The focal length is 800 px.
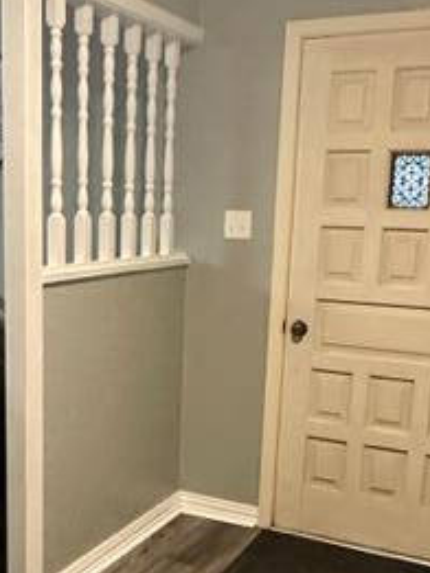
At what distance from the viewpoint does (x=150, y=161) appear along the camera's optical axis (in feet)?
10.3

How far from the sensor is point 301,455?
328 cm

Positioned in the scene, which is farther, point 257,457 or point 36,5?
point 257,457

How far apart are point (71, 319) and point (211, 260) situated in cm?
88

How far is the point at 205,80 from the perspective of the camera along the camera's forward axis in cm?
332

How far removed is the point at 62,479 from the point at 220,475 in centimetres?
97

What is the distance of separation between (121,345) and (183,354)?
534 millimetres

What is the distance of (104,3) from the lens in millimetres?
2667

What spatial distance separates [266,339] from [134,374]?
0.58 metres

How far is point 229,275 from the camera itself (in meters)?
3.33

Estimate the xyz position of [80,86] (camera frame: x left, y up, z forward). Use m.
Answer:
(0.45, 0.65, 2.69)

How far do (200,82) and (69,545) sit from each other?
6.19 feet

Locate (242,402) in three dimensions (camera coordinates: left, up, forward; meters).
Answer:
(-0.11, -0.50, 3.35)

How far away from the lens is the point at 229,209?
3.30 meters

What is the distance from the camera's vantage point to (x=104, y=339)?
2832mm

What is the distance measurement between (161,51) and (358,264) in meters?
1.11

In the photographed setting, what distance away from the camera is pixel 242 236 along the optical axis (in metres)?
3.29

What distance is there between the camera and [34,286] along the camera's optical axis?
2.42 metres

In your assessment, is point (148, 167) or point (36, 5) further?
point (148, 167)

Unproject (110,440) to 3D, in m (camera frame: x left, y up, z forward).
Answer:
(0.39, -0.58, 2.93)

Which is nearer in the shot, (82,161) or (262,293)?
(82,161)
